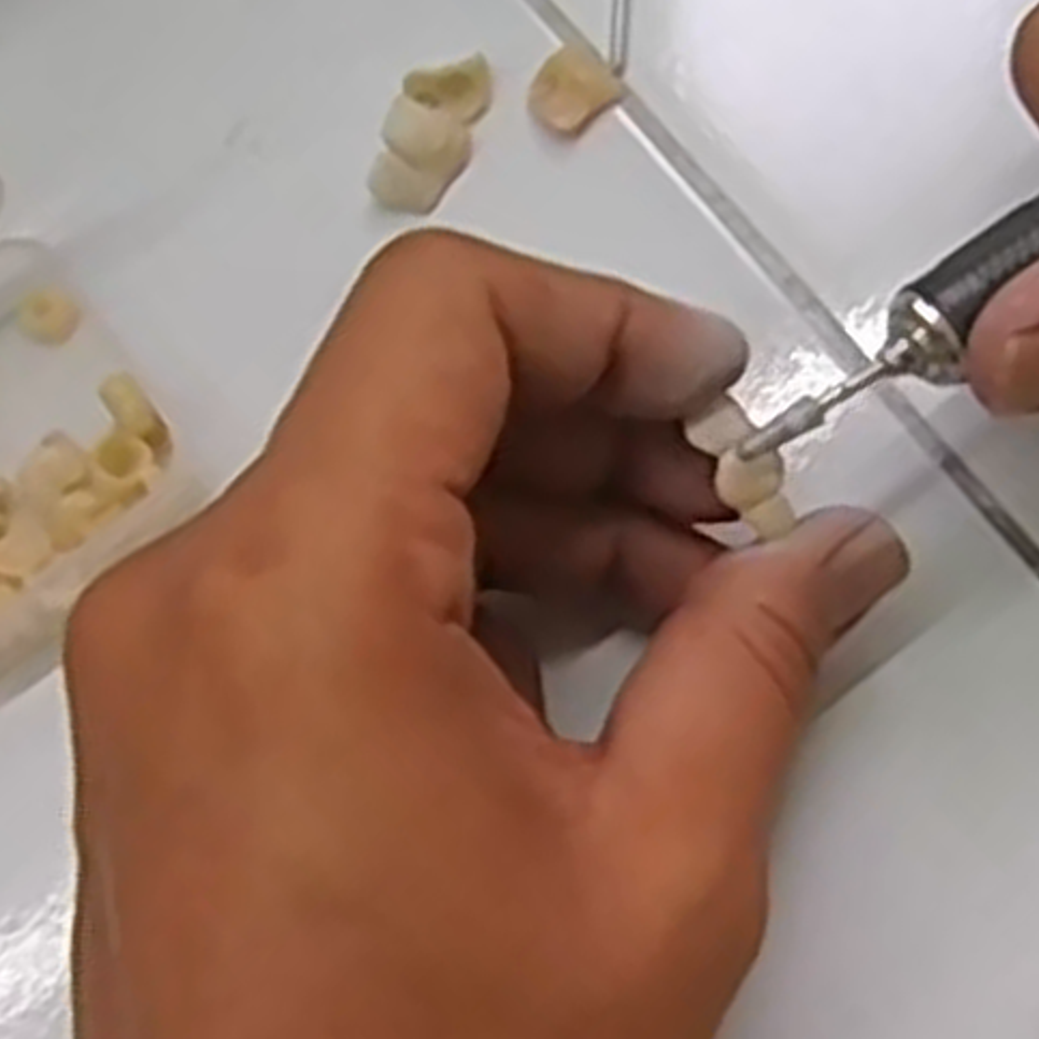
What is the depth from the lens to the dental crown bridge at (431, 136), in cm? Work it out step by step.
Opposite edges: (464, 57), (403, 215)
Real span across the view ≈ 2.9 cm
Span in the image = √((464 − 403)² + (215 − 57)²) = 169 px
Focal length ≈ 1670 px
Depth = focal length × real span ÷ span in the image = 1670 × 2.9 ÷ 169 = 28.7 cm
